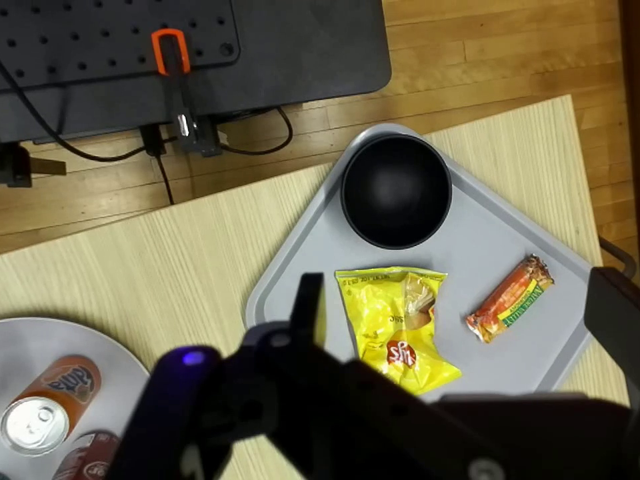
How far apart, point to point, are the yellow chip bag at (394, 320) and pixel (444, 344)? 0.10 m
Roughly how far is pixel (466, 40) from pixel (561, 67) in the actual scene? 0.30 m
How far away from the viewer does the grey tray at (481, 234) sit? 0.59 m
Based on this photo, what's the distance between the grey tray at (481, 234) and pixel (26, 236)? 1.12 m
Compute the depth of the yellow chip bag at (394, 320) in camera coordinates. 0.56 m
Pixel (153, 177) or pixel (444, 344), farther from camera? Pixel (153, 177)
